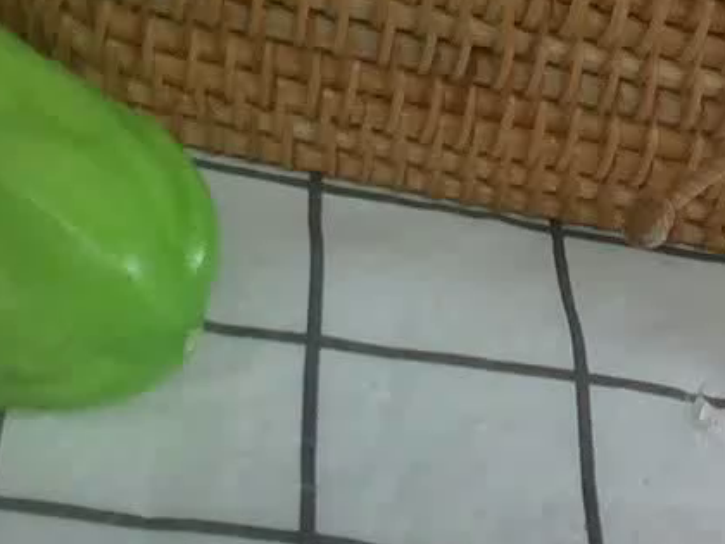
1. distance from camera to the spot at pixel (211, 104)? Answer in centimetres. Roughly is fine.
29 cm
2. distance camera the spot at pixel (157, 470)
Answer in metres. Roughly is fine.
0.25 m
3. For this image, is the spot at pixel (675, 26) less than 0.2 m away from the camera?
No
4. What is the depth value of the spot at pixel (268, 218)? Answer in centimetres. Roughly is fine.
30 cm
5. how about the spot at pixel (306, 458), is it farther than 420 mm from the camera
No
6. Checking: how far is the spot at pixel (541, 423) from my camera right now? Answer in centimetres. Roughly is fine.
28 cm
